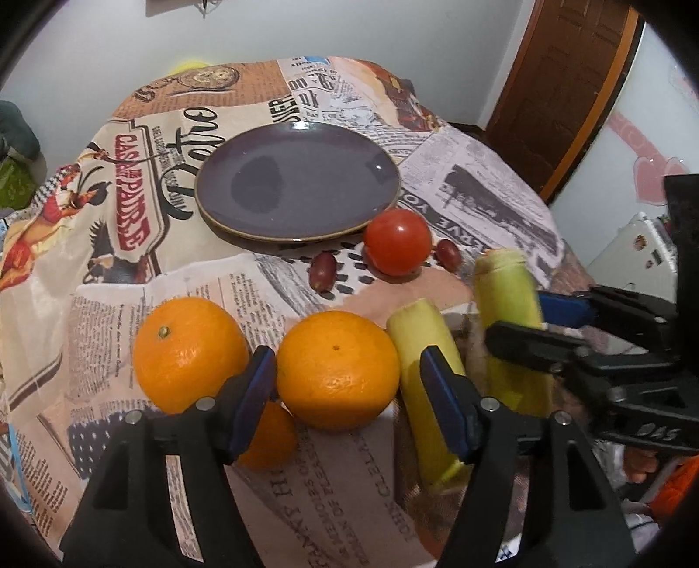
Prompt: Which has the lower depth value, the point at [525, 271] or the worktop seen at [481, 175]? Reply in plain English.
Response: Out of the point at [525, 271] and the worktop seen at [481, 175], closest to the camera is the point at [525, 271].

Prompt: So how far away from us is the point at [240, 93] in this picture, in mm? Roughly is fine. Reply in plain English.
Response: The distance between the camera and the point at [240, 93] comes out to 362mm.

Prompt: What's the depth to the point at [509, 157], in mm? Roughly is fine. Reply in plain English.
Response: The distance between the camera and the point at [509, 157] comes out to 1685mm.

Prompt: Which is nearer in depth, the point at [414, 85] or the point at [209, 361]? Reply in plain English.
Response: Of the point at [414, 85] and the point at [209, 361], nearest the camera position is the point at [209, 361].

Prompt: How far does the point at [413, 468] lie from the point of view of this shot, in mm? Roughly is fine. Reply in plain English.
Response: From where the picture was taken, the point at [413, 468] is about 117mm away.

